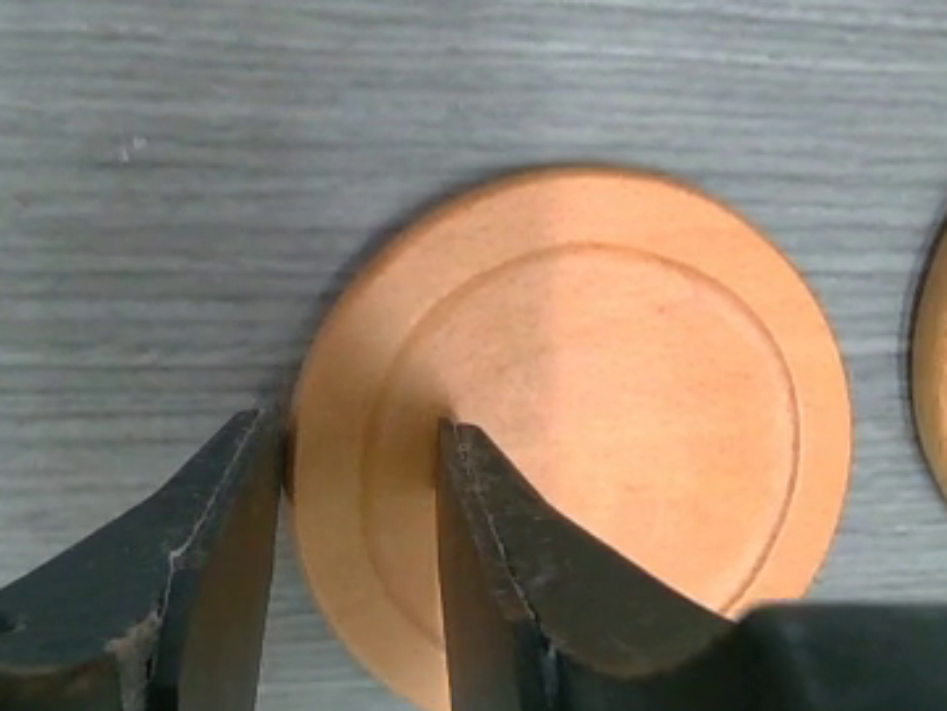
**Question:** Robot, how far are your fingertips from the light orange-brown coaster at (596, 313)?
**Answer:** 4.1 cm.

